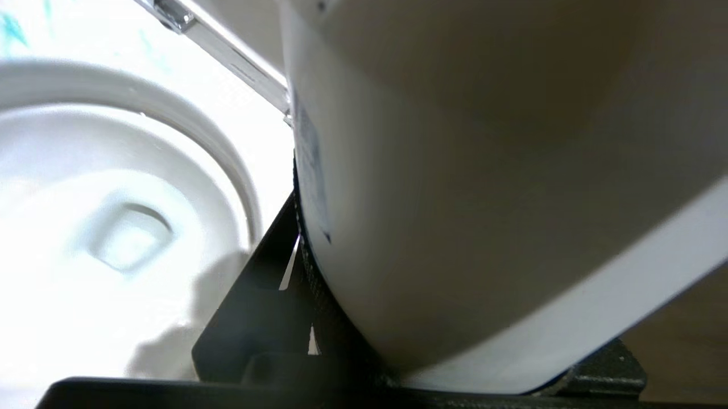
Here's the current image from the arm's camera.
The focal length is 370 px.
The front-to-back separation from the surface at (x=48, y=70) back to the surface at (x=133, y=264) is 13.8 cm.
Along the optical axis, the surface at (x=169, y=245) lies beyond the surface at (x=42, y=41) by 14.8 cm.
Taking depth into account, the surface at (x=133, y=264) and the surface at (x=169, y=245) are 4.8 cm apart.
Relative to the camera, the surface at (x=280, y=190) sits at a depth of 34.6 cm.
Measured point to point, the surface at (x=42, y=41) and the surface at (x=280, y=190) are 21.9 cm apart.
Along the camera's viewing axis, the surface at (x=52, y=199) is 37.5 cm out.
